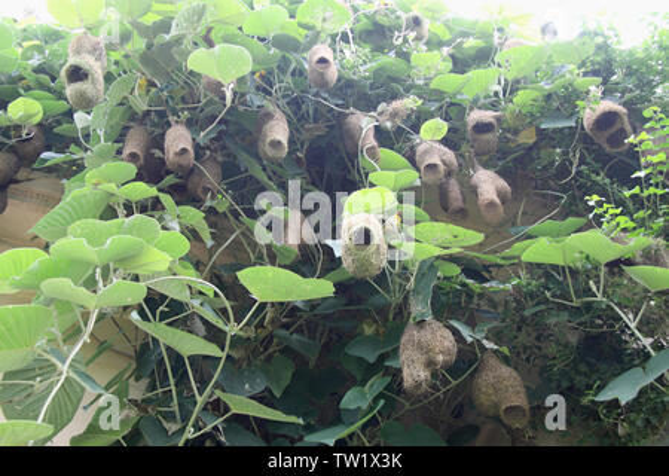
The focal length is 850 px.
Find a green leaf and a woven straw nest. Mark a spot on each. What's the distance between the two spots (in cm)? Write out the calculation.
Green leaf: at (283, 284), depth ~ 192.7 cm
Woven straw nest: at (425, 353), depth ~ 200.8 cm
Offset in the image plane ~ 36.9 cm
Depth offset = 200.8 - 192.7 = 8.1 cm
Total distance = sqrt(offset in the image plane**2 + depth offset**2) = sqrt(36.9**2 + 8.1**2) = 37.8 cm
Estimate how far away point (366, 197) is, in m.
2.030
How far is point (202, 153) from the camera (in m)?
2.521
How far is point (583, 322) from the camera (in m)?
2.266
